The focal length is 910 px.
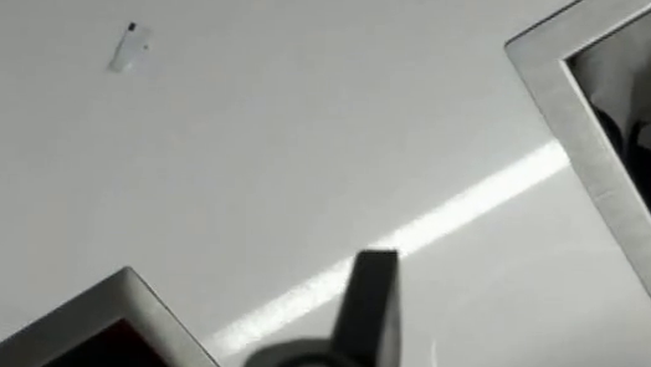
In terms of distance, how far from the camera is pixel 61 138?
386mm

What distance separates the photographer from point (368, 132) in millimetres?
374

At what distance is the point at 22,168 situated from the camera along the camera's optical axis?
1.290 feet

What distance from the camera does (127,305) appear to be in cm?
41.3

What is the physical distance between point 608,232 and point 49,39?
0.786 ft

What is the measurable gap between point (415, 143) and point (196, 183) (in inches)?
3.61

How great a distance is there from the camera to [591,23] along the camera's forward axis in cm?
34.8

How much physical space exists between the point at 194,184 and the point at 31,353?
11.0 cm

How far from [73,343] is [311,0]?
0.186 m

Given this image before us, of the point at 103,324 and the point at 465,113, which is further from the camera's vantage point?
the point at 103,324

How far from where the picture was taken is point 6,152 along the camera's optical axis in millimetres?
391

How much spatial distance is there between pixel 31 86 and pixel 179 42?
0.061 meters

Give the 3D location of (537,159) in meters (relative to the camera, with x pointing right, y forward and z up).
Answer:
(0.089, 0.373, 0.010)

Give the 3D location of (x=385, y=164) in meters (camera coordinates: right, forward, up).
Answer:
(0.026, 0.380, 0.008)

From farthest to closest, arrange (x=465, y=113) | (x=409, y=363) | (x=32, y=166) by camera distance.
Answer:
(x=409, y=363) → (x=32, y=166) → (x=465, y=113)

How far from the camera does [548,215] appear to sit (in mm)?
383

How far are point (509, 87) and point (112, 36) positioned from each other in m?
0.156

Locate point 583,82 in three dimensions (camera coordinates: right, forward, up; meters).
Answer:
(0.106, 0.363, 0.042)

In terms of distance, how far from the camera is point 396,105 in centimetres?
36.9

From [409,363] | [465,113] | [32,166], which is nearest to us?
[465,113]

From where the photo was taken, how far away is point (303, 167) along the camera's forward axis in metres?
0.383

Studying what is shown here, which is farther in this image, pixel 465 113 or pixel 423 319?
pixel 423 319

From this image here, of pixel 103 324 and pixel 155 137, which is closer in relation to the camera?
pixel 155 137
